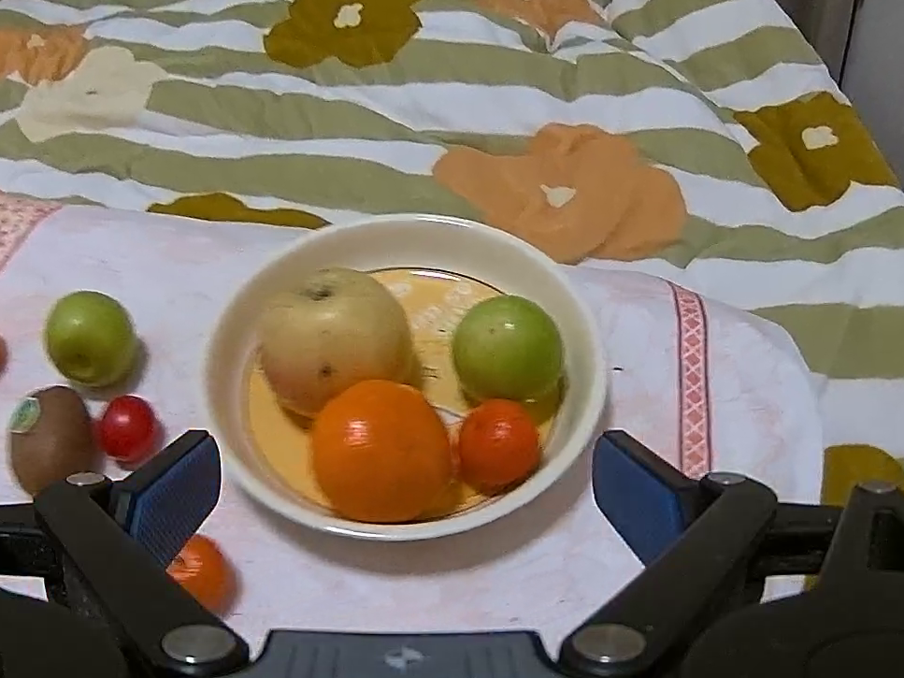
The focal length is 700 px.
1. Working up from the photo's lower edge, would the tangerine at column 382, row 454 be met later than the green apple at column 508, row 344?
No
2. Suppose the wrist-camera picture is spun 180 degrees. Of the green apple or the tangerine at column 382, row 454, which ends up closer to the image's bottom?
The green apple
